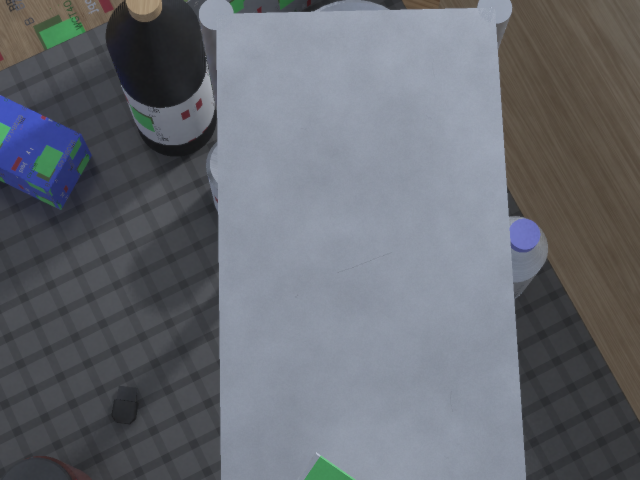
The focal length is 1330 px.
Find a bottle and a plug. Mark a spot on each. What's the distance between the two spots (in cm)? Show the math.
Bottle: at (163, 73), depth ≈ 121.4 cm
Plug: at (125, 405), depth ≈ 136.4 cm
Gap across the image ≈ 32.8 cm
Depth gap = 136.4 - 121.4 = 15.0 cm
Total distance = √(gap across the image² + depth gap²) = √(32.8² + 15.0²) = 36.1 cm
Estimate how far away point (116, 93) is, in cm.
146.0
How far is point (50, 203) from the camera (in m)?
1.418
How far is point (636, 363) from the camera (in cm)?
187.8
